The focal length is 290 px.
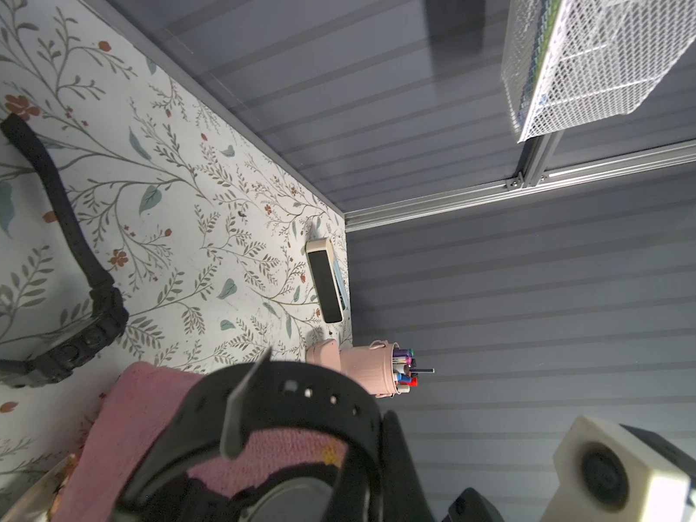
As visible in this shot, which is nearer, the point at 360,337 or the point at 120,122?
the point at 120,122

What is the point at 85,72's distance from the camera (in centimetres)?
25.3

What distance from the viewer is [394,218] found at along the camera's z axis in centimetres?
77.1

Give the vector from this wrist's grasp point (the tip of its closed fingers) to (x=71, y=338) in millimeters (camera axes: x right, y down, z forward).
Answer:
(-168, -9, 90)

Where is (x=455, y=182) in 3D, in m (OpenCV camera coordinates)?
(0.252, -0.172, 0.662)

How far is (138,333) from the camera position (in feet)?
0.861

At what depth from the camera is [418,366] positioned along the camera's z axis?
0.687 m

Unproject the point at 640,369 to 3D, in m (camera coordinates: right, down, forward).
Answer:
(0.576, 0.199, 0.522)

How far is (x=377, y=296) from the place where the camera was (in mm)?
758

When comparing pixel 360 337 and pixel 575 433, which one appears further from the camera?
pixel 360 337

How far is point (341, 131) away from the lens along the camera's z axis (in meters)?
0.485

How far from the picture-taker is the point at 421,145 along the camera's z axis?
0.524m

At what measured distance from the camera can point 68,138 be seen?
0.237m

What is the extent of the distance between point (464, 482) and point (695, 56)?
0.780 meters

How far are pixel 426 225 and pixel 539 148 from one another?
0.301 m

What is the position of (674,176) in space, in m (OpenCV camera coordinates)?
(0.688, -0.167, 0.554)

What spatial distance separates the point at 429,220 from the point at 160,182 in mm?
593

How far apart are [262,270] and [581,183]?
2.308 ft

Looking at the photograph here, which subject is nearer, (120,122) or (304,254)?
(120,122)

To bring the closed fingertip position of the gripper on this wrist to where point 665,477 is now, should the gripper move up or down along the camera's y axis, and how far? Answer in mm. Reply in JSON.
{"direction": "down", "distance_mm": 21}

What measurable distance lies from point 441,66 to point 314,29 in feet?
0.537

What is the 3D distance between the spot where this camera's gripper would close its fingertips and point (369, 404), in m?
0.013

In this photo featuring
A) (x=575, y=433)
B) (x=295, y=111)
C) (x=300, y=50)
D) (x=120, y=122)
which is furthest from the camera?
(x=295, y=111)

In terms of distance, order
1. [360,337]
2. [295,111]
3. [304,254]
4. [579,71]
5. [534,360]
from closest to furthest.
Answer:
[579,71] → [295,111] → [304,254] → [534,360] → [360,337]

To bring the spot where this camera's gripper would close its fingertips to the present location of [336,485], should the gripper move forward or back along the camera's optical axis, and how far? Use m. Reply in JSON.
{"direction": "back", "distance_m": 0.028}

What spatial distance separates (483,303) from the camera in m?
0.656

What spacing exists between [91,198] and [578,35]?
38.0cm
